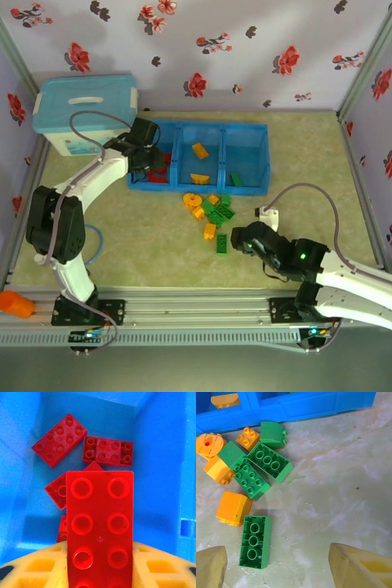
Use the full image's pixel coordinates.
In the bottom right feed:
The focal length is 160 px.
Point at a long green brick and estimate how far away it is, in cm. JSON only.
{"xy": [254, 541], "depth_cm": 20.7}
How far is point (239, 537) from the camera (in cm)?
23.1
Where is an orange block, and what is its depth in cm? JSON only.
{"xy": [233, 508], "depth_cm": 21.1}
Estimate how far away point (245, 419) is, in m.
0.241
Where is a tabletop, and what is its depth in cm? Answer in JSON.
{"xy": [347, 494], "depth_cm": 20.0}
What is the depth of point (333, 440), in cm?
22.6
